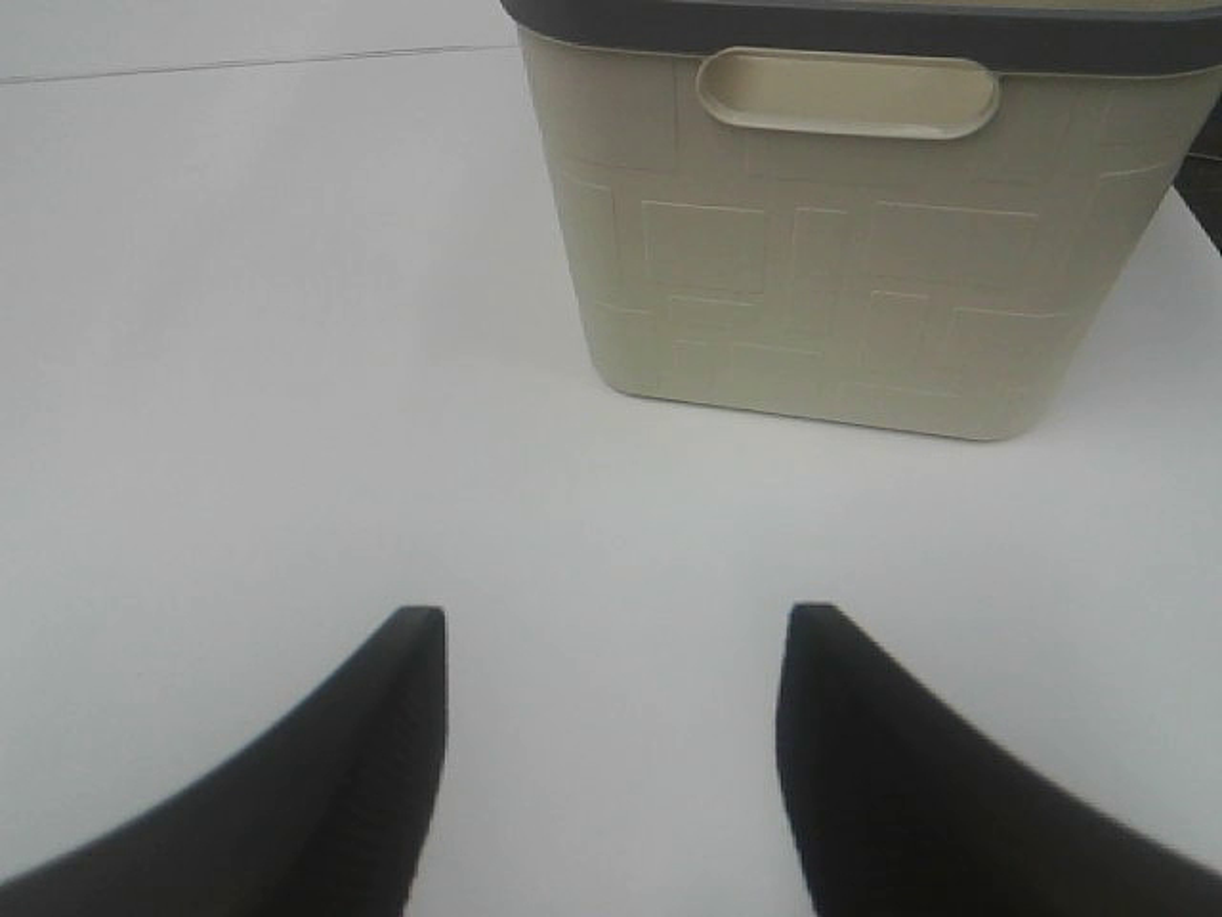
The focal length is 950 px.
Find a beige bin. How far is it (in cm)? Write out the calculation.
Location: (821, 287)
Edge pixels: (558, 220), (1150, 220)
Size in pixels = 1150 - 558 = 592 px
Real size ≈ 21.6 cm
Distance from the camera = focal length · real size / size in pixels = 950 · 21.6 / 592 = 34.7 cm
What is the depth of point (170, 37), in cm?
75.3
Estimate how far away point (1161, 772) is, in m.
0.34
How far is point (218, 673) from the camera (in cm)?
39.4
